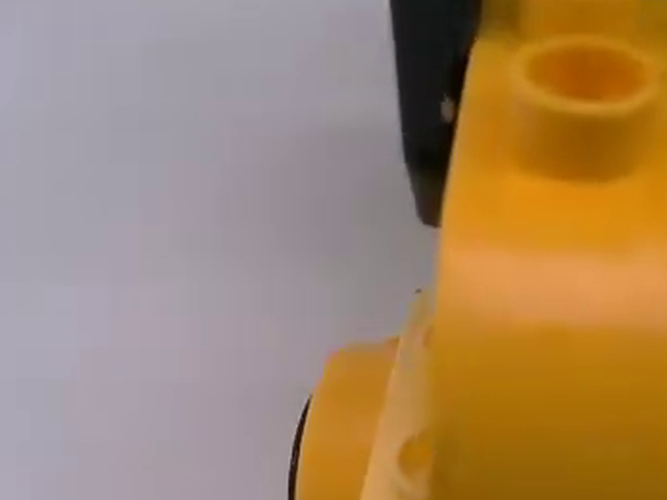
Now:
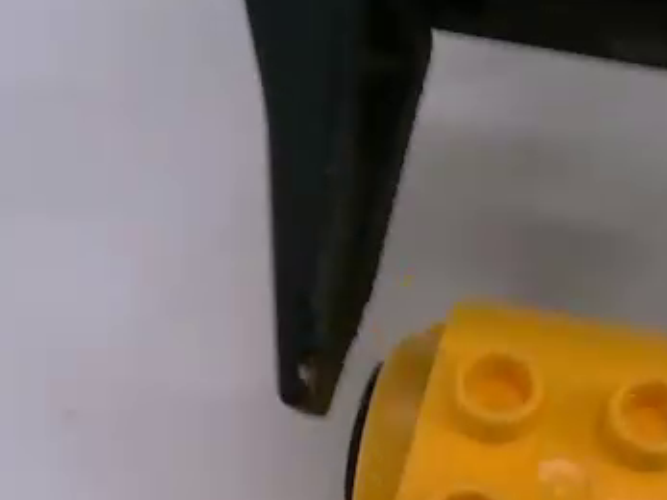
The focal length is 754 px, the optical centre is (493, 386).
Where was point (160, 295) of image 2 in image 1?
[61, 351]
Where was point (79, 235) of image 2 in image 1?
out of view
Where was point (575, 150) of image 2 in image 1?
hidden
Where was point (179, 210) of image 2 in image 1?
[86, 267]
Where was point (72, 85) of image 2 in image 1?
out of view
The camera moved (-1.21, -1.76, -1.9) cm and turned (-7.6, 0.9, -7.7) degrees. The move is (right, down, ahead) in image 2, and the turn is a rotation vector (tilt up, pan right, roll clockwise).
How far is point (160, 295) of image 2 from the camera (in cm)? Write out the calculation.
Same point in image 1: (61, 351)
Lens distortion: small
Without the rotation = (61, 351) rotated by (7.6, -0.9, 7.7) degrees = (52, 188)
Disparity in x = 52 - 160 = -108 px
Pixels from centre = 52 - 493 = -441 px
Depth = (focal length * move right - pixels from centre * move ahead) / disparity = (754 * (-1.21) - (-441) * (-1.9)) / (-108) = (-912.34 - 837.9) / (-108) = -1750.24 / (-108) = 16.2 cm
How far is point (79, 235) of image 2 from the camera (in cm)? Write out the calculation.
Same point in image 1: out of view, so can't triangulate
Estimated depth ~ 16.7 cm
